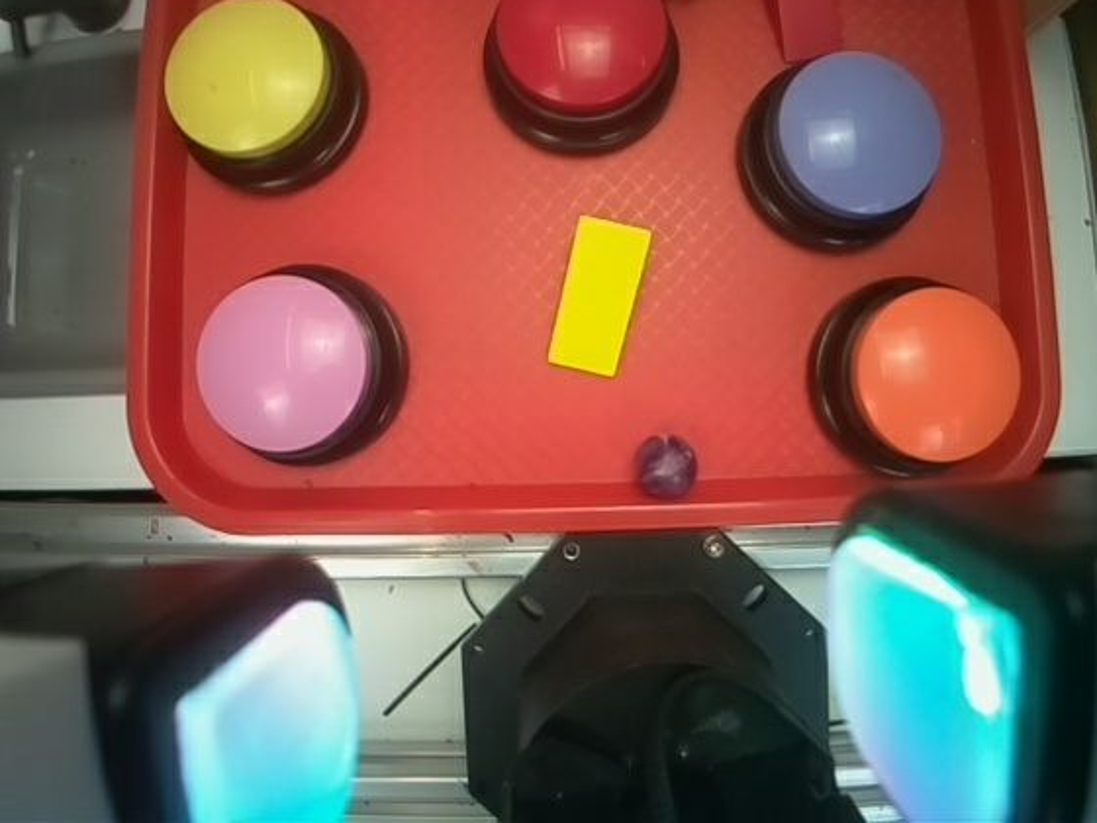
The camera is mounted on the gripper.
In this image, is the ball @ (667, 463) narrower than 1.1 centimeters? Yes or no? no
